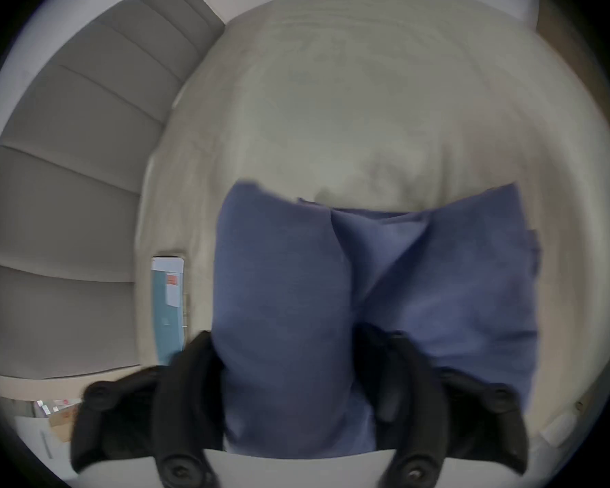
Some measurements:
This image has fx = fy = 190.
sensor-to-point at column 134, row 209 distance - 26.0 cm.
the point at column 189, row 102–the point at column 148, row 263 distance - 31.9 cm.
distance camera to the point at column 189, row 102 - 27.5 cm.
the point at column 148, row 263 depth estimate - 23.5 cm.
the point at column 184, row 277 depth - 20.0 cm.
